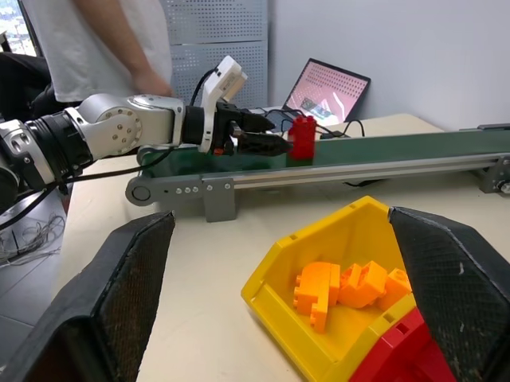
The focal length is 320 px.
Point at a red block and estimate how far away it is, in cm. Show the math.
Location: (301, 133)
Endpoints: (300, 159), (303, 117)
Apparent size = sqrt((303 - 300)^2 + (159 - 117)^2) = 42 px
Physical size ≈ 6.2 cm
Distance from the camera = focal length * physical size / apparent size = 320 * 6.2 / 42 = 47.2 cm
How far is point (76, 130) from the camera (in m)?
0.33
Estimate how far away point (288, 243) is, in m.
0.31
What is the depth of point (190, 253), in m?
0.40
